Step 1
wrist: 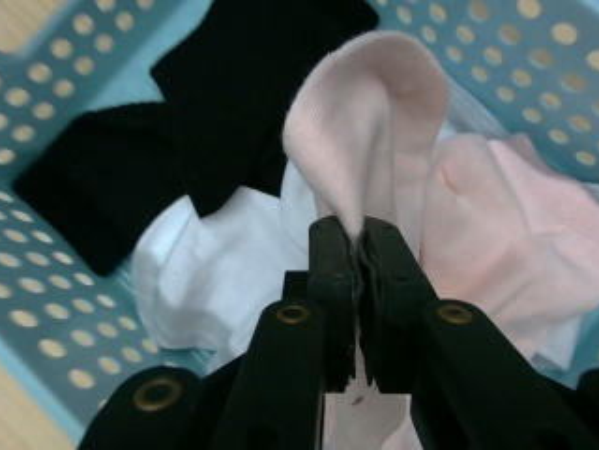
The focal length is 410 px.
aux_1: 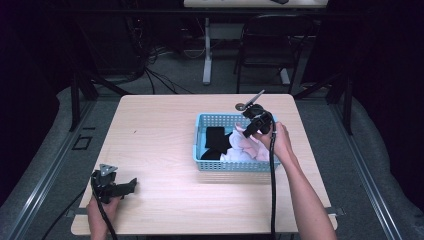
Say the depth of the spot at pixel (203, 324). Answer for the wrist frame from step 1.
199 millimeters
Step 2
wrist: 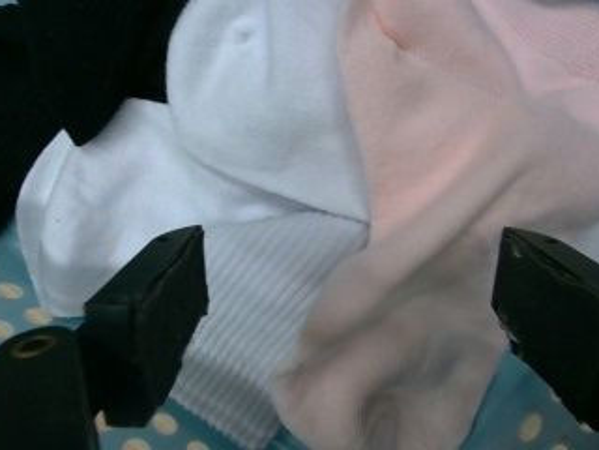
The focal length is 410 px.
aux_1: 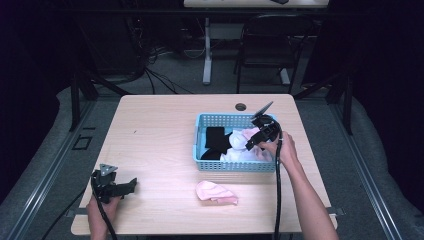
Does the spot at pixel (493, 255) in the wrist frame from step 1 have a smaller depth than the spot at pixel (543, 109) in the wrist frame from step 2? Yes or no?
no
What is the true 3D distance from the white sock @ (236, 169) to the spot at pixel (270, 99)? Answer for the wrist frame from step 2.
25 millimeters
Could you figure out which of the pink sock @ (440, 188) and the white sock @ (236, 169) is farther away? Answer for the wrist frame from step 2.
the white sock
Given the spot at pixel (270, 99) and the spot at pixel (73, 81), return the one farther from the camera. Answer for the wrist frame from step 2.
the spot at pixel (73, 81)
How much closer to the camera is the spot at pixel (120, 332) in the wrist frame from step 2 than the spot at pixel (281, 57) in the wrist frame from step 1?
132 millimeters
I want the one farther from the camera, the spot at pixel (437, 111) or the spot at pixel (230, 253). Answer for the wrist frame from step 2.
the spot at pixel (230, 253)
